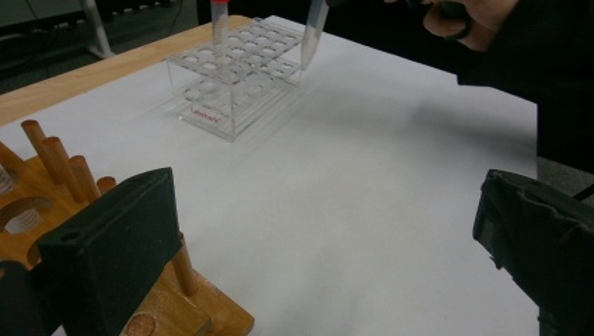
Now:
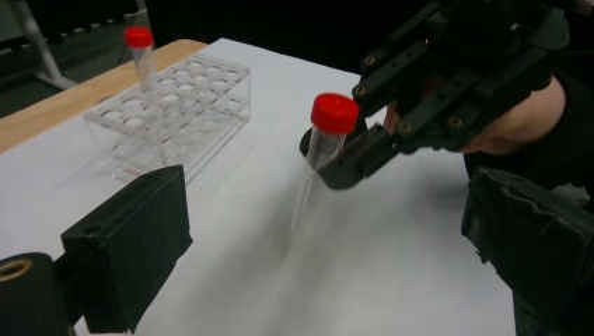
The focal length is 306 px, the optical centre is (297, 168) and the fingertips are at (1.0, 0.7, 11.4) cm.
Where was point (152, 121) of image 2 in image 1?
[223, 67]
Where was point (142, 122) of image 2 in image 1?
[215, 67]
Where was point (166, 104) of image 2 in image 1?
[234, 55]
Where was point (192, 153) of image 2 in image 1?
[252, 103]
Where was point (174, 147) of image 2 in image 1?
[239, 94]
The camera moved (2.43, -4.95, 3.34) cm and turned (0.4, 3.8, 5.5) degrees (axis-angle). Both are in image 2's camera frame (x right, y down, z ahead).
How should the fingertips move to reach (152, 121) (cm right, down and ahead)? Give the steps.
In image 1: (223, 67)
Lens distortion: small
Without the rotation = (223, 67) rotated by (-0.4, -3.8, -5.5) degrees = (192, 76)
Parallax in y = 76 - 121 = -45 px
Pixels from centre = 76 - 168 = -92 px
Depth = (focal length * move down - pixels from centre * move ahead) / parallax = (306 * (-4.95) - (-92) * 3.34) / (-45) = (-1514.7 - (-307.28)) / (-45) = -1207.42 / (-45) = 26.8 cm
Right of the camera ~ -12.8 cm
Down from the camera ~ -4.2 cm
Offset = (right, down, depth) - fingertips = (-12.8, -4.2, 26.8) - (1.0, 0.7, 11.4) = (-13.8, -4.9, 15.4) cm
Between the fingers? no
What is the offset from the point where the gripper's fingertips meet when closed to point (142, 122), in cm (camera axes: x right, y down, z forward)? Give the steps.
In image 1: (215, 67)
Lens distortion: small
Without the rotation = (215, 67) rotated by (-0.4, -3.8, -5.5) degrees = (184, 77)
Parallax in y = 77 - 122 = -45 px
Pixels from centre = 77 - 168 = -91 px
Depth = (focal length * move down - pixels from centre * move ahead) / parallax = (306 * (-4.95) - (-91) * 3.34) / (-45) = (-1514.7 - (-303.94)) / (-45) = -1210.76 / (-45) = 26.9 cm
Right of the camera ~ -13.8 cm
Down from the camera ~ -4.1 cm
Offset = (right, down, depth) - fingertips = (-13.8, -4.1, 26.9) - (1.0, 0.7, 11.4) = (-14.8, -4.8, 15.5) cm
Between the fingers? no
